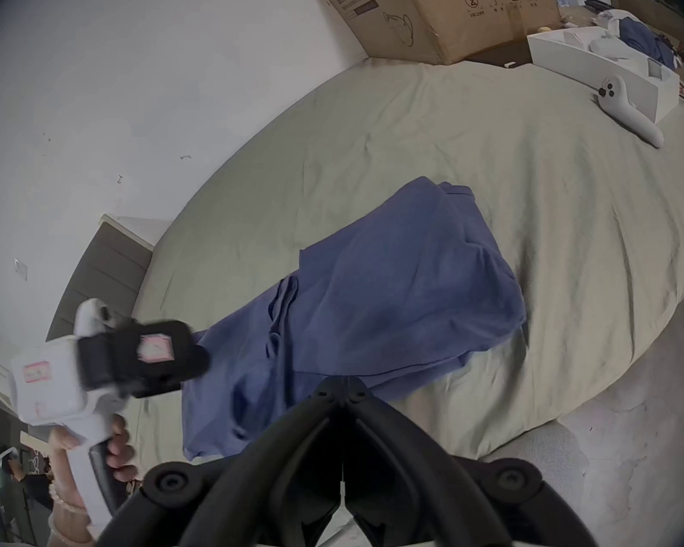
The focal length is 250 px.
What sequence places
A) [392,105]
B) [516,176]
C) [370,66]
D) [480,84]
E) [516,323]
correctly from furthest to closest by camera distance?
1. [370,66]
2. [392,105]
3. [480,84]
4. [516,176]
5. [516,323]

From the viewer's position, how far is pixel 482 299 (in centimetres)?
15.0

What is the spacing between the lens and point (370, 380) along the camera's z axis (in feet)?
0.587

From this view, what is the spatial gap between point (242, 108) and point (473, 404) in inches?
46.58

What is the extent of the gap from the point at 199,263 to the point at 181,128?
784 millimetres

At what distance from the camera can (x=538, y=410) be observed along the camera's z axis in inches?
4.48

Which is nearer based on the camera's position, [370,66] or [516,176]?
[516,176]

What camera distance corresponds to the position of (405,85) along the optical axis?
1.420 ft

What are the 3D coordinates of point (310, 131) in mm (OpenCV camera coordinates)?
(-78, -356, 548)

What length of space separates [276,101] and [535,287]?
3.663 ft

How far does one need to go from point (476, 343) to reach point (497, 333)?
1.6cm

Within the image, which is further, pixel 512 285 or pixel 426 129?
pixel 426 129

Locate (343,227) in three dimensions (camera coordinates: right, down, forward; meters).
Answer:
(0.002, -0.056, 0.298)

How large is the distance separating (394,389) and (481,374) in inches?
2.61

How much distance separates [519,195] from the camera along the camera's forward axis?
0.191 meters

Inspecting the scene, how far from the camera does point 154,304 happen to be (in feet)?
2.043

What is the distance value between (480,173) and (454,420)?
9.42 inches

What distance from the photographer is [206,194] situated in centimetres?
84.8

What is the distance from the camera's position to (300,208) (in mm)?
373

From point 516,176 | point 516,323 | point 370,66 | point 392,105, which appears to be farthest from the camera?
point 370,66

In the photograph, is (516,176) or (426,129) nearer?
(516,176)

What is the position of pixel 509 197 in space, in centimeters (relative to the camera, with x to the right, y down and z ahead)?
(16.2, -7.4, 19.7)

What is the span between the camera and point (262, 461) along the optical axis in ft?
0.164
